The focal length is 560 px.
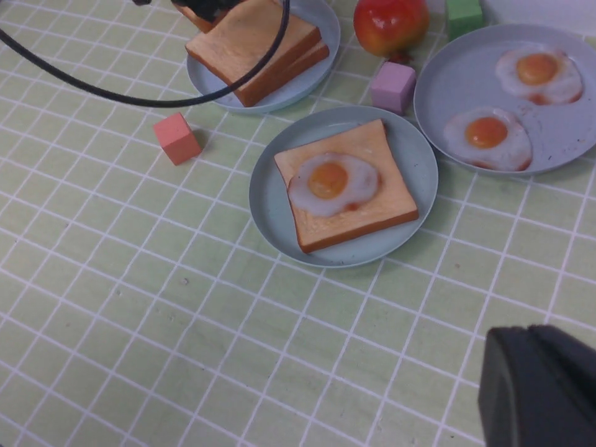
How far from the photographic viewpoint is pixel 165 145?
615 mm

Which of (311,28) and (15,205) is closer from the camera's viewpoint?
(311,28)

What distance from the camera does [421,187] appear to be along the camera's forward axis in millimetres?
544

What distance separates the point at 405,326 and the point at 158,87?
0.442 metres

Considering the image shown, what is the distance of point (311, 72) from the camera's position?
0.646 meters

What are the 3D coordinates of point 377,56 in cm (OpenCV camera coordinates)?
(8.6, -18.3, 61.9)

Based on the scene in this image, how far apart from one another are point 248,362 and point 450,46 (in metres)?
0.387

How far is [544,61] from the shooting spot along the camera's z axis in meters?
0.573

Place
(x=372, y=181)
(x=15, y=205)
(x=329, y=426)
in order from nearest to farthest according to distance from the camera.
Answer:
1. (x=329, y=426)
2. (x=372, y=181)
3. (x=15, y=205)

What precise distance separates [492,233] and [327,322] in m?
0.170

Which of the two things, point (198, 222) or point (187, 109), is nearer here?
point (198, 222)

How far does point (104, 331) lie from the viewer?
0.560 metres

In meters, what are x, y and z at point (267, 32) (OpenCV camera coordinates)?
(-0.035, -0.219, 0.652)

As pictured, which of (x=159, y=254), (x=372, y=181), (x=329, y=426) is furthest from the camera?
(x=159, y=254)

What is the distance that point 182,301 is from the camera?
0.556 m

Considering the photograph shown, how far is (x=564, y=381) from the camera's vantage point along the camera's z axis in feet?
0.298

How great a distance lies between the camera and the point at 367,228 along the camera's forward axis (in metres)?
0.527

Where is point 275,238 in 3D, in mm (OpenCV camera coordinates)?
(-22, 14, 555)

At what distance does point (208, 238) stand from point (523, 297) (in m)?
0.307

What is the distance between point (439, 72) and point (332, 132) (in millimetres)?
129

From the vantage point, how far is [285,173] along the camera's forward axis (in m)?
0.574

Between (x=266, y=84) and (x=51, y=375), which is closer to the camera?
(x=51, y=375)

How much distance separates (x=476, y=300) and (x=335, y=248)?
0.137 metres
